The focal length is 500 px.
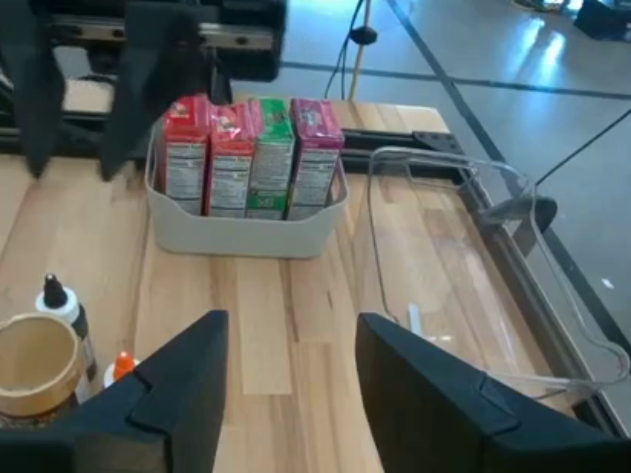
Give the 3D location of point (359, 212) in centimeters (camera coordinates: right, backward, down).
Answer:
(5.0, -60.4, -2.9)

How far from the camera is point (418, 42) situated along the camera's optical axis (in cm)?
325.0

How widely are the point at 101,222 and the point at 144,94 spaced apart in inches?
13.01

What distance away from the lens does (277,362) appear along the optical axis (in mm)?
434

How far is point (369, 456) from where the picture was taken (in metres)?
0.393

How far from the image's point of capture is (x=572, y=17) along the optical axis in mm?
4036

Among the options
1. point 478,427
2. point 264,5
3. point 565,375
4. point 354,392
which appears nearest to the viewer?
point 478,427

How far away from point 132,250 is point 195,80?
0.940 ft

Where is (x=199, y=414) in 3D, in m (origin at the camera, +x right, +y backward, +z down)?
(-0.017, -0.072, 0.027)

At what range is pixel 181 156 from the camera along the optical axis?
0.449 metres

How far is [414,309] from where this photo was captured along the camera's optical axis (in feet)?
1.685

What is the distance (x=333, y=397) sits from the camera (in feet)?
1.385

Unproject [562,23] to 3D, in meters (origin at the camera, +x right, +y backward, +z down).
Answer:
(1.814, -3.936, -1.577)

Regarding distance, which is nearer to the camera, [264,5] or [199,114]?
[264,5]

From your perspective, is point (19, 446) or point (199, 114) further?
point (199, 114)

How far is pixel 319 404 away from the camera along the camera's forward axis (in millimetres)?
414

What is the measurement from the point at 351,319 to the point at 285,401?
0.112 metres

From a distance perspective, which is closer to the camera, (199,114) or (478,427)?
(478,427)

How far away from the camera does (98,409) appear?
6.0 centimetres

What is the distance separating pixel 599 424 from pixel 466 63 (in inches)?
118.02

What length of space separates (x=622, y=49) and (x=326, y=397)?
4.174 meters

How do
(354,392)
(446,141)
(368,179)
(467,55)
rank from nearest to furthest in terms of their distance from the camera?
(354,392)
(368,179)
(446,141)
(467,55)

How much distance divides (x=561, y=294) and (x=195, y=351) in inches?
21.38
